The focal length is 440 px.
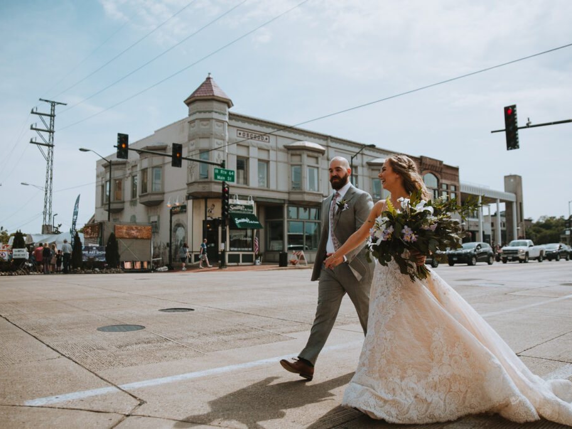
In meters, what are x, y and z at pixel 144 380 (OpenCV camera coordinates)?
(-1.23, 1.44, 3.88)

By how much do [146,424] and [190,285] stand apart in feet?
34.1

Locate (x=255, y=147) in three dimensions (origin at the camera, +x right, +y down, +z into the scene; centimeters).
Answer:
(-215, -472, 3107)

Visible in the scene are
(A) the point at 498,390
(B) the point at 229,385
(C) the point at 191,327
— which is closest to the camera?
(A) the point at 498,390

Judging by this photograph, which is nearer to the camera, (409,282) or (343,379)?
(409,282)

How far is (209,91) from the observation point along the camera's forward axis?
28.9 m

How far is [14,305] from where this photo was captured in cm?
839

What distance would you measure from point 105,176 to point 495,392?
41721mm

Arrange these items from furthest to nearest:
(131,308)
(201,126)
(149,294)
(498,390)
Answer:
(201,126) > (149,294) > (131,308) > (498,390)

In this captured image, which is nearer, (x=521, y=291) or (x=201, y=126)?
(x=521, y=291)

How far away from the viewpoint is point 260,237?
107 feet

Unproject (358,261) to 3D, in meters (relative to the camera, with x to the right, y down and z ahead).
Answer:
(0.64, 0.42, 3.88)

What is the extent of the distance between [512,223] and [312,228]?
1920 inches

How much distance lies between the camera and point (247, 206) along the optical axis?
98.6 ft

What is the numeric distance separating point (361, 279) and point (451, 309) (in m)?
0.94

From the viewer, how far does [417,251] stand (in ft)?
10.3

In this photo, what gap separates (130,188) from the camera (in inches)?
1427

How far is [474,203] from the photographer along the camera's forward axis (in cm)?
314

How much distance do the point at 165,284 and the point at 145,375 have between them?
9521 millimetres

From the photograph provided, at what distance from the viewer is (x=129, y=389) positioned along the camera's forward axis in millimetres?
3619

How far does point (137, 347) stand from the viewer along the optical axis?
5094mm

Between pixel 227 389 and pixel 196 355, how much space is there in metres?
1.24
